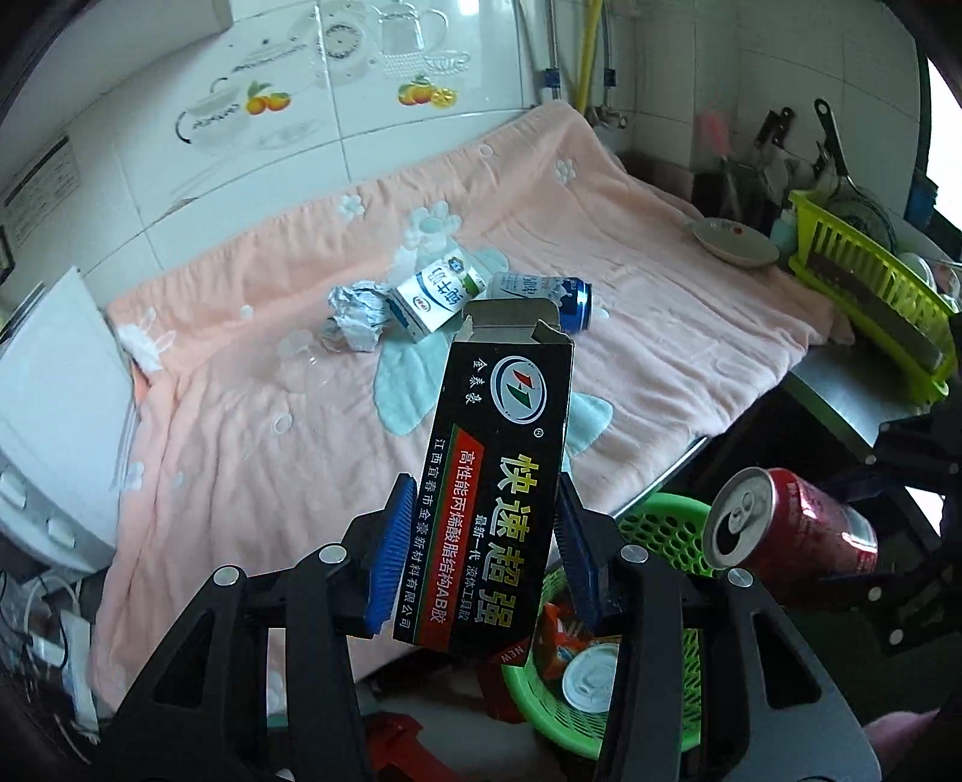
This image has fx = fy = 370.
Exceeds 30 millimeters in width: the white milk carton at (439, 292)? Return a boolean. true
